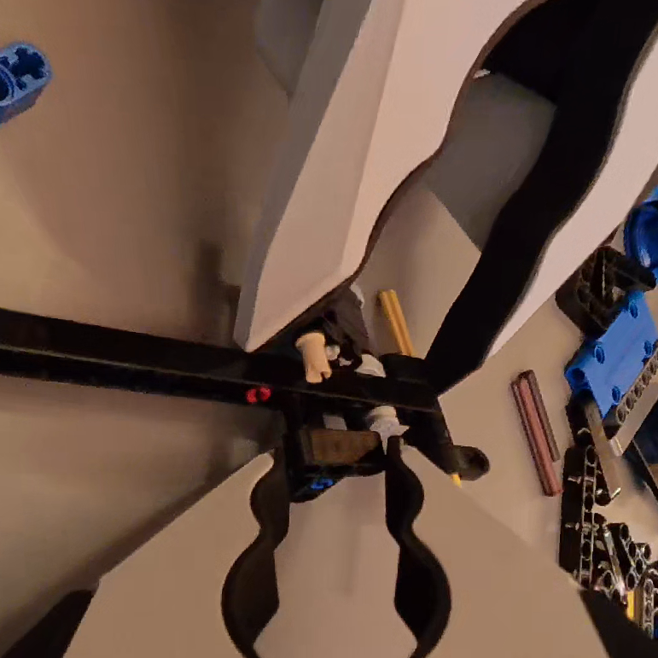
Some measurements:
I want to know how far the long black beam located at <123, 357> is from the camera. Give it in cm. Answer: 12.5 cm
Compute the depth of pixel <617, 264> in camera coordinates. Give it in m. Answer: 0.265 m
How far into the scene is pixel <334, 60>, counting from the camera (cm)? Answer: 12.2 cm
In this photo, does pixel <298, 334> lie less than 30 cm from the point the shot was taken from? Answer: Yes
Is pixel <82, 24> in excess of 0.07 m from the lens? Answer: Yes
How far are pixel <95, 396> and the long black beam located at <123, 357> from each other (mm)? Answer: 15 mm
